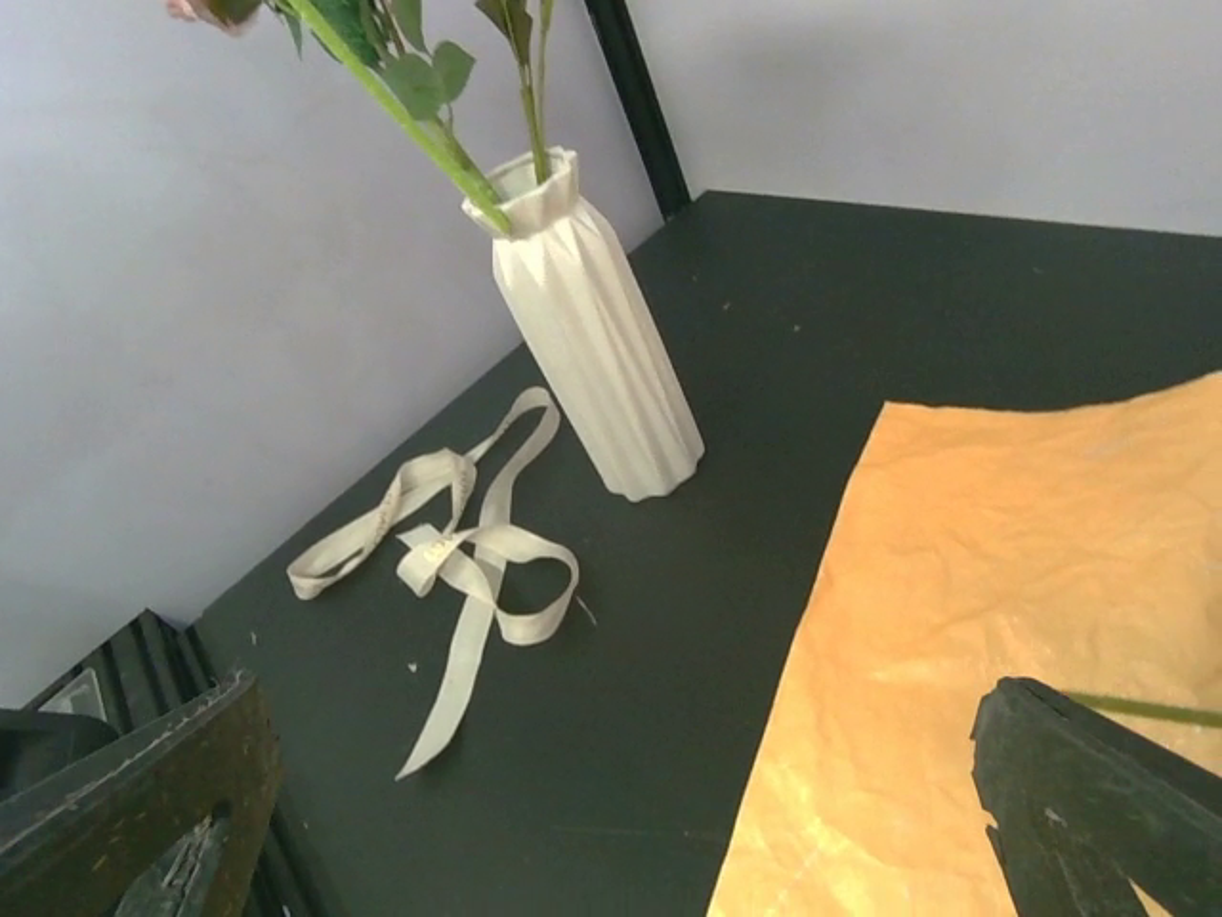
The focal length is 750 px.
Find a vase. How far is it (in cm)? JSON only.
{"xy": [566, 281], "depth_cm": 43.2}
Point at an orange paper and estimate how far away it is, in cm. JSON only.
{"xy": [1041, 545], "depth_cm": 39.3}
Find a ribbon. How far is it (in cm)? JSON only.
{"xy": [434, 554], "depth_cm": 55.0}
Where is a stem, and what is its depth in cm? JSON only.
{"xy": [478, 190], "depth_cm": 43.4}
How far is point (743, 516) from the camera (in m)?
0.505
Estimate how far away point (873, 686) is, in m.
0.386
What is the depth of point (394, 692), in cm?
51.4
